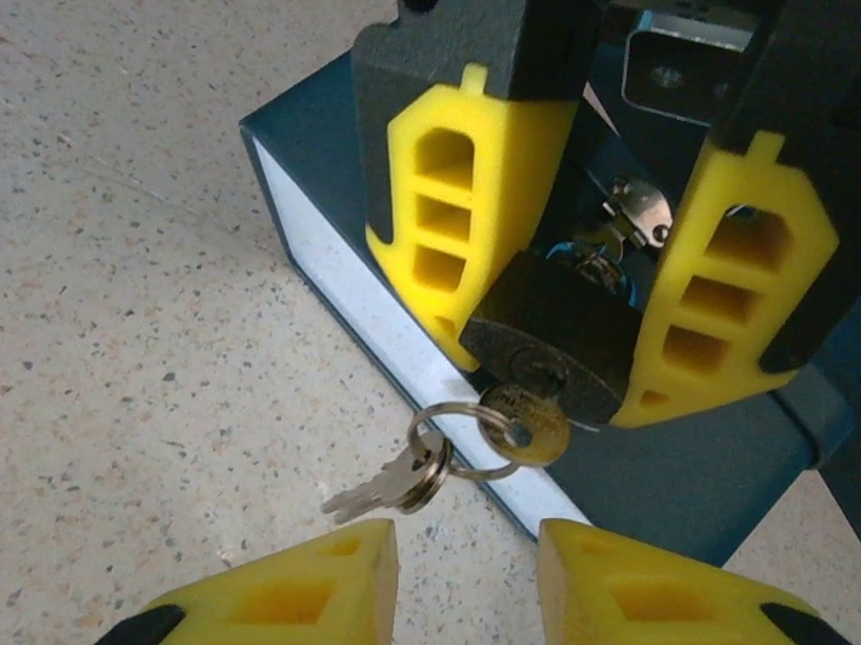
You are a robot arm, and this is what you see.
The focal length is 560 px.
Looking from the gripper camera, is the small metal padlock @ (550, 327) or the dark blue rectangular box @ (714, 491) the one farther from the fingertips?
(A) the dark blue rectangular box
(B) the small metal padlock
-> A
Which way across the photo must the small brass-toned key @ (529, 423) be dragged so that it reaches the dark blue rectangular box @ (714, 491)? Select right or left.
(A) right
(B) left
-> A
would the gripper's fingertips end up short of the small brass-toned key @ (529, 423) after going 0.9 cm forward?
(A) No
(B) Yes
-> B
